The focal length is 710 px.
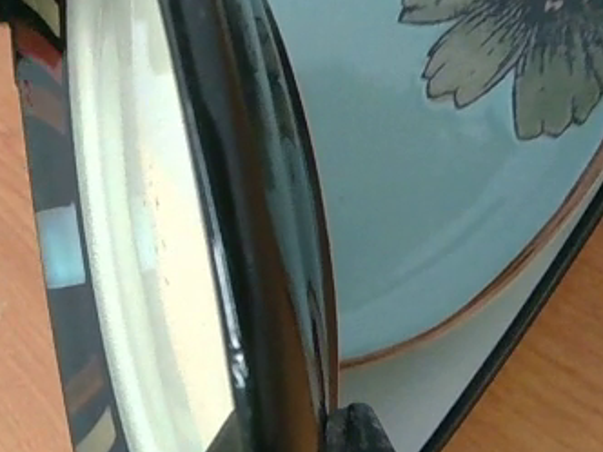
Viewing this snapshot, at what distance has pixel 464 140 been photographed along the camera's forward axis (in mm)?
193

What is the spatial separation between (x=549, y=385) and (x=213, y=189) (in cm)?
14.3

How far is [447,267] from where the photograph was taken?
186 mm

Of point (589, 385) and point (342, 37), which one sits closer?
point (589, 385)

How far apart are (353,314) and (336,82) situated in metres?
0.08

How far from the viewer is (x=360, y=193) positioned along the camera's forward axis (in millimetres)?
212

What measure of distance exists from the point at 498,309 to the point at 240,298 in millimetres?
121

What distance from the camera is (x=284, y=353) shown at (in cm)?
7.2

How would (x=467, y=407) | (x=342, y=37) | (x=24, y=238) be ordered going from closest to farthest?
(x=467, y=407) < (x=342, y=37) < (x=24, y=238)

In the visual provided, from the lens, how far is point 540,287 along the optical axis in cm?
17.4

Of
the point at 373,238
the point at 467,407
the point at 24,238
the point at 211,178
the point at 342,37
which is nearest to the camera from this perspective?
the point at 211,178

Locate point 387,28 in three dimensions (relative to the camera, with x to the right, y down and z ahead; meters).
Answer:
(0.027, -0.062, 0.220)

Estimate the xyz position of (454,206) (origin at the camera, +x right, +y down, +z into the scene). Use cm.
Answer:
(4.1, -0.5, 19.0)

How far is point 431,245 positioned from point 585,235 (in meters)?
0.04

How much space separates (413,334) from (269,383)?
11.9cm

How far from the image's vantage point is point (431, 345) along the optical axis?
0.599 ft

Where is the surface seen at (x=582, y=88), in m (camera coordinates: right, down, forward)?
(0.068, -0.033, 0.170)

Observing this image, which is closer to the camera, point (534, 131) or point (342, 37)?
point (534, 131)

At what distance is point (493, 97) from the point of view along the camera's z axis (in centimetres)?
19.0

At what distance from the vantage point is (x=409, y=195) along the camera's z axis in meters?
0.20

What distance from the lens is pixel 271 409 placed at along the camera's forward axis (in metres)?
0.07

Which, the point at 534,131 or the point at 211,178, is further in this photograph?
the point at 534,131

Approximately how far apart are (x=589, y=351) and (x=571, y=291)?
0.02 metres
